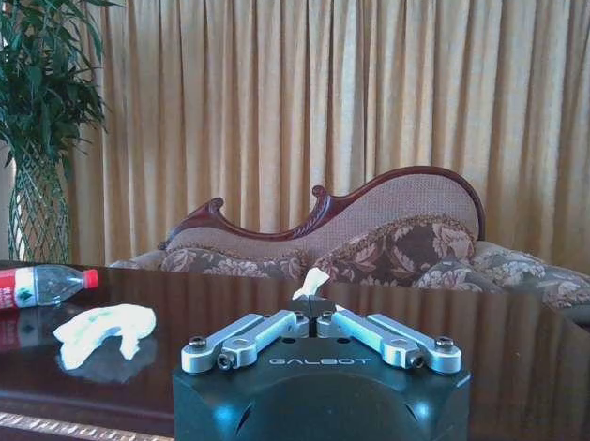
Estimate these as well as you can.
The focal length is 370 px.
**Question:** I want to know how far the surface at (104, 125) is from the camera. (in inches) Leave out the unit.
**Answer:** 101.9

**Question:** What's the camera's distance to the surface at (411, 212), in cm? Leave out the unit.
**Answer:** 175.0

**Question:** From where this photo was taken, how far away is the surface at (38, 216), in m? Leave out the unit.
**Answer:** 2.096

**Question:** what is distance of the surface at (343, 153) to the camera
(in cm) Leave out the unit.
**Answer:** 230.9

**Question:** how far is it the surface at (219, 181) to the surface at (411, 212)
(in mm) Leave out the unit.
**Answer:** 1339

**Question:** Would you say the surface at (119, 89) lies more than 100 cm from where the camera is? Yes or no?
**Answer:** yes

